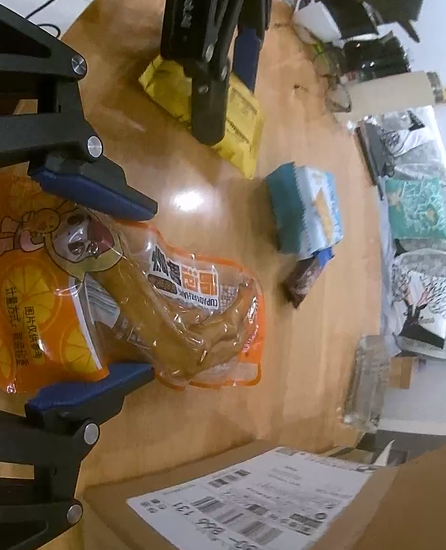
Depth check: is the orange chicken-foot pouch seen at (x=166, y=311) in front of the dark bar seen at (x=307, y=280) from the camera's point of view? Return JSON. {"result": true}
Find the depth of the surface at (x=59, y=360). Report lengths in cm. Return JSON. {"result_cm": 8.0}
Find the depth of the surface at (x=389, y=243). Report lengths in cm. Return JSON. {"result_cm": 131.5}
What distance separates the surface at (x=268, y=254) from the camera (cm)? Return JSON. {"result_cm": 23.1}
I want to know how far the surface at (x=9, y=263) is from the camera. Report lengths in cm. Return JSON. {"result_cm": 7.5}
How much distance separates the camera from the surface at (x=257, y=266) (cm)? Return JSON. {"result_cm": 21.8}
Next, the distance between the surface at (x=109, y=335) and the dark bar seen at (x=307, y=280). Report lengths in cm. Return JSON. {"result_cm": 19.1}
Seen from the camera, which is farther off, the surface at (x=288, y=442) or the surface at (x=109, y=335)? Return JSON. {"result": "surface at (x=288, y=442)"}
